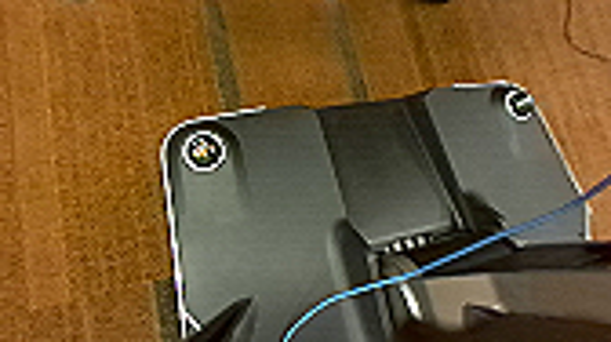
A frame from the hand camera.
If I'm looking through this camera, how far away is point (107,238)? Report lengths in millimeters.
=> About 644 millimeters.
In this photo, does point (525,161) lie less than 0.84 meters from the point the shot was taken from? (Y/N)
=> Y
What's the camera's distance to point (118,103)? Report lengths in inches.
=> Its depth is about 27.5 inches.
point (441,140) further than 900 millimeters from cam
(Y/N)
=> N
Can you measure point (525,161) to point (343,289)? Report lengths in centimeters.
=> My estimate is 37.7 centimeters.
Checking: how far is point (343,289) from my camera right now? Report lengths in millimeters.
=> 417 millimeters.
